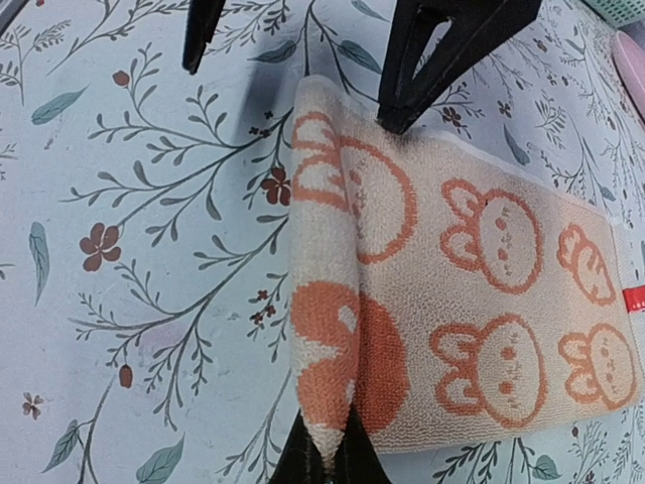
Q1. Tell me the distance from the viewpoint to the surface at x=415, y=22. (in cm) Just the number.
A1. 13

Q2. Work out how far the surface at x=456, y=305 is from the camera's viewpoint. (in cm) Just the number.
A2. 13

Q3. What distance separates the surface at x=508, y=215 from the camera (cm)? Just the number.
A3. 15

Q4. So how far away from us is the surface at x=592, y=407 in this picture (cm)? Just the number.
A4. 13

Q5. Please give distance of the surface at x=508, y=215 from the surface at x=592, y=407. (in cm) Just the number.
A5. 12

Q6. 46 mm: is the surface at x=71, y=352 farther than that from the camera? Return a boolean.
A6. True

